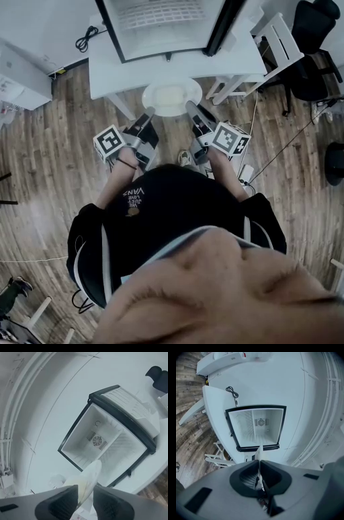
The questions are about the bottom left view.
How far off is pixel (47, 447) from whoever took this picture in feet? Roughly 4 feet.
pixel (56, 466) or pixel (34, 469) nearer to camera Pixel (56, 466) is nearer.
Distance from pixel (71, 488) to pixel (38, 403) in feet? That's roughly 6 feet.
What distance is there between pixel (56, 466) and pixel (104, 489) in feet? About 5 feet apart.
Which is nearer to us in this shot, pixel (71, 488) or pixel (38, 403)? It looks like pixel (71, 488) is nearer.
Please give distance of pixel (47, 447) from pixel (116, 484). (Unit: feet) They're about 5 feet apart.
